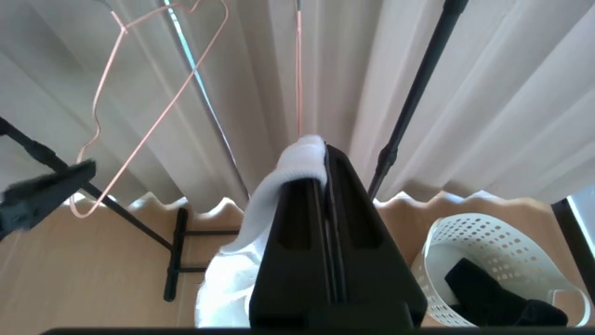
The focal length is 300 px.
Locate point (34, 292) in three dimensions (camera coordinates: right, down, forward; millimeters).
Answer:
(-1135, 546, 1319)

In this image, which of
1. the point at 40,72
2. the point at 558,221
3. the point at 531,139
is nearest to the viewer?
the point at 40,72

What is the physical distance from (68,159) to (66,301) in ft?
2.192

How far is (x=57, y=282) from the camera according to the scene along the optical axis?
4.391ft

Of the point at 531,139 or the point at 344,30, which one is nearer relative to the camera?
the point at 344,30

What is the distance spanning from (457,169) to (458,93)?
470 mm

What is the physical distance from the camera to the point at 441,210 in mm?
1439

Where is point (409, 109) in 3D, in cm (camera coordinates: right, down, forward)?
(18.4, -9.3, 48.6)

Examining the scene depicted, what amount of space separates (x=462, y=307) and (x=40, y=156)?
1437mm

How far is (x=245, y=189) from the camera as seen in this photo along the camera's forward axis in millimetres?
1217

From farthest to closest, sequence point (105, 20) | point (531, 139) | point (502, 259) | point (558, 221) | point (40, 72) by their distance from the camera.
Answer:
point (558, 221) → point (502, 259) → point (531, 139) → point (40, 72) → point (105, 20)

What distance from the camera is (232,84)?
753 mm

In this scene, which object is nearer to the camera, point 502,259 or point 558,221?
point 502,259

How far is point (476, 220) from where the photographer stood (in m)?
1.113

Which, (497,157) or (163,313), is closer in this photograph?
(497,157)

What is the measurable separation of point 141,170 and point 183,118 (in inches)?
14.71

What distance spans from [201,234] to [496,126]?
1229 mm

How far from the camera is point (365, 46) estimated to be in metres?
0.635

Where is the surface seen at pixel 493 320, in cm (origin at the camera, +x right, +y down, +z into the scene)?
(60.5, 46.6, 91.8)

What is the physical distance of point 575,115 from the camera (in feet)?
2.783

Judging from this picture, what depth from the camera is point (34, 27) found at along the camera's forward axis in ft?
1.967

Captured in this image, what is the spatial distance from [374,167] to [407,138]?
0.267 metres

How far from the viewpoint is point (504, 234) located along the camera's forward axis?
1093 mm
